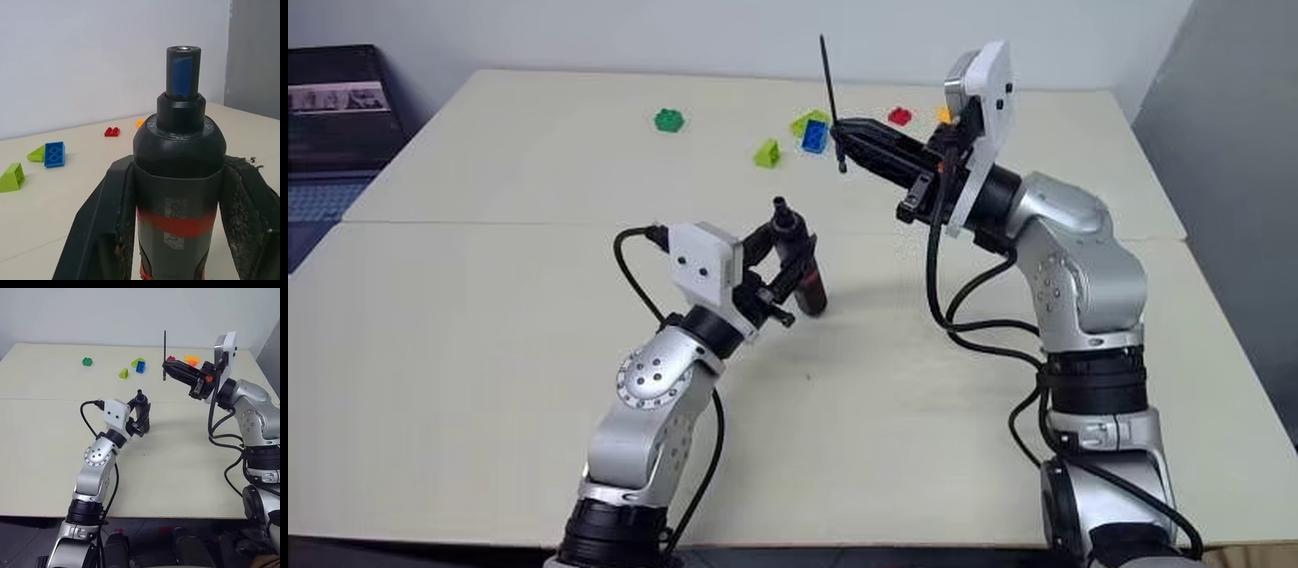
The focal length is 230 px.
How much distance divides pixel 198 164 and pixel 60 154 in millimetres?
391

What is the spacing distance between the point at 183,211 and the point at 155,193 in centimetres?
1.1

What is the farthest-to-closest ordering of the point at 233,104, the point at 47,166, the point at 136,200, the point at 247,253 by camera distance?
the point at 233,104, the point at 47,166, the point at 136,200, the point at 247,253

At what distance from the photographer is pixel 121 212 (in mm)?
64

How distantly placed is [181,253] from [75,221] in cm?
4.3

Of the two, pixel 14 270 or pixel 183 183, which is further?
pixel 14 270

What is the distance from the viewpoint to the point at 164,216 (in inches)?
3.13

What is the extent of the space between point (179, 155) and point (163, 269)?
52 mm

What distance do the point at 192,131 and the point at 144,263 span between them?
0.066 metres

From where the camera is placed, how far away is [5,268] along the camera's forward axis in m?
0.218

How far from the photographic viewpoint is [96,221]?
0.206ft

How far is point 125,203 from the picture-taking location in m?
0.066

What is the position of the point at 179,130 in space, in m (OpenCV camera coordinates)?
(0.013, -0.003, 0.073)

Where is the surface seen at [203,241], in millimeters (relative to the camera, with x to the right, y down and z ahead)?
(25, 39, 87)

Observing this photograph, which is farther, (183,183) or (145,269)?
(145,269)

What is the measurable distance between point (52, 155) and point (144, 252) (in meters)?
0.355

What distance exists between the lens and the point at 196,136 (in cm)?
7.3

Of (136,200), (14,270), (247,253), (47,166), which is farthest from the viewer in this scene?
(47,166)

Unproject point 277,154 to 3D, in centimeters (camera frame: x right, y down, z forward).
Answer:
(24.6, 2.6, 39.2)

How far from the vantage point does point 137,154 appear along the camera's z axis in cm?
8.0

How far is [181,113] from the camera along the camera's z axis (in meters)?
0.071

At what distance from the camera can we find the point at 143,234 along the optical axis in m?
0.093
